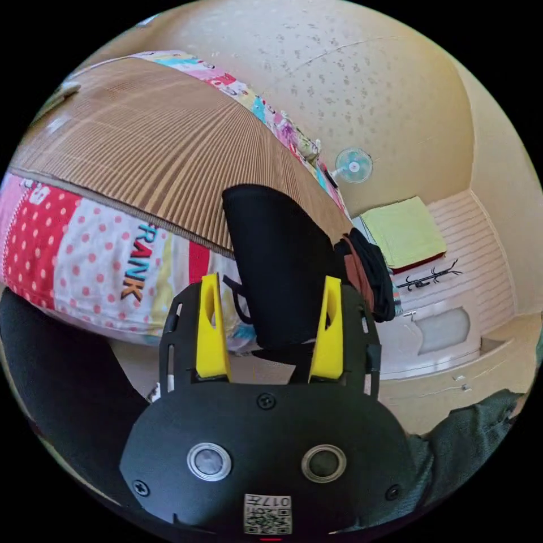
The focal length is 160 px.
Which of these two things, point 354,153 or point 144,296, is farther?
point 354,153

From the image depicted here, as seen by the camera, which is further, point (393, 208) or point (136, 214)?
point (393, 208)

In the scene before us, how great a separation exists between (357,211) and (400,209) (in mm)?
661

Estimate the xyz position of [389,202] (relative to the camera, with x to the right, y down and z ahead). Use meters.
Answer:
(1.648, -1.071, 1.779)

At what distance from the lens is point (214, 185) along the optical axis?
21.5cm

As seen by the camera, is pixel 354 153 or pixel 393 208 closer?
pixel 354 153

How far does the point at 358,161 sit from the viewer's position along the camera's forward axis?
1.10 m

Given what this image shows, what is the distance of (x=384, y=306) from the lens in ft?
1.82

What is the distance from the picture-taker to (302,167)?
2.383 feet

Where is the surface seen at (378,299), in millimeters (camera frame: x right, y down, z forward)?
(427, 89, 568)

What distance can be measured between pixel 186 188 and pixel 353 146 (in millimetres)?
1829

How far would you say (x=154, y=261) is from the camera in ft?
0.39

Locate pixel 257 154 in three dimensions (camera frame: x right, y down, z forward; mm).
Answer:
(-50, -354, 375)

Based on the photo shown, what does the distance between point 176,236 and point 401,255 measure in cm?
230.9

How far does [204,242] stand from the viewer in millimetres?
174

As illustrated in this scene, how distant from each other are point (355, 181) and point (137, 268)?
1726 mm

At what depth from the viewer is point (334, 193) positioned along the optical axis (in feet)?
3.79

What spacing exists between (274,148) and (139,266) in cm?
64.4

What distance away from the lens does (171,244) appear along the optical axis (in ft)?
0.45

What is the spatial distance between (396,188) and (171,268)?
2.52m

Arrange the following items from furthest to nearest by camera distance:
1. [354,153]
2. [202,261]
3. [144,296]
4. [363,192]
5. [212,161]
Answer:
[363,192], [354,153], [212,161], [202,261], [144,296]

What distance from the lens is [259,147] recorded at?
404 millimetres

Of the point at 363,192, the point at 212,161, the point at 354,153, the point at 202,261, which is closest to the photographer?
the point at 202,261
